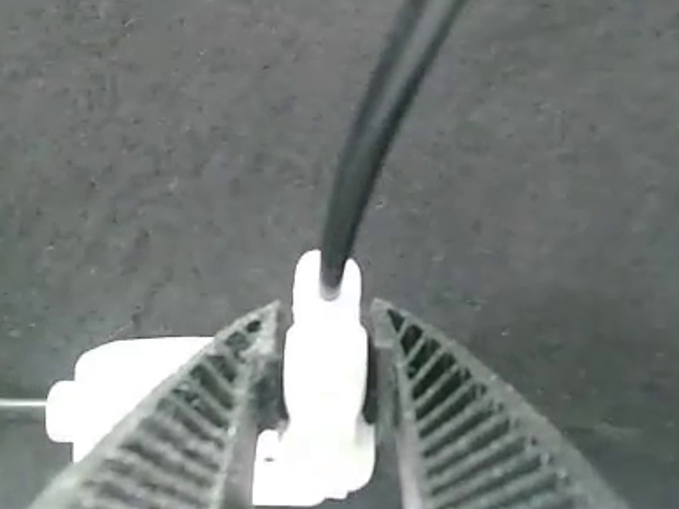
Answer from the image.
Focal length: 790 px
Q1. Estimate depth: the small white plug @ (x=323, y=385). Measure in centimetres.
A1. Approximately 12.3 centimetres

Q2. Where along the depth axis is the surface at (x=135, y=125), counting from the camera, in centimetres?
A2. Approximately 17.8 centimetres

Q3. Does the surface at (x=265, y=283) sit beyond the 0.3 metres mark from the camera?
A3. No

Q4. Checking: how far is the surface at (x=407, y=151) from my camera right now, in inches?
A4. Approximately 6.7 inches

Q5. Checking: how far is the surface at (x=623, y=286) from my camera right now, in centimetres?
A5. Approximately 16.4 centimetres

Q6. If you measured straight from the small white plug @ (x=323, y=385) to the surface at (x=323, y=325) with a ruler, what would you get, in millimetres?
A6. Approximately 9 millimetres

